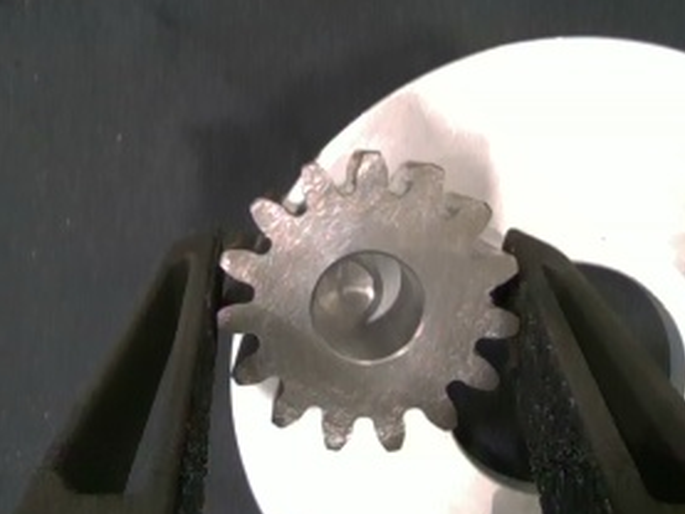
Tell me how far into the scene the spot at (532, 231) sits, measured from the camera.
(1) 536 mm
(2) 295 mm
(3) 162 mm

3

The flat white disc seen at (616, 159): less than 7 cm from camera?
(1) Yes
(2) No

2

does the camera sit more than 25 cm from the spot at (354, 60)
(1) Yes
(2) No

2

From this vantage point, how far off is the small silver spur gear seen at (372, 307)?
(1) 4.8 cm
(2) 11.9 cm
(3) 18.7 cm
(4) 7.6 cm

2

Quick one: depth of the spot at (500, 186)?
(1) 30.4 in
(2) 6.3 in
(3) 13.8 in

2

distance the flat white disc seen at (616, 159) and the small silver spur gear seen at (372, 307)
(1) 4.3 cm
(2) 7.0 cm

2

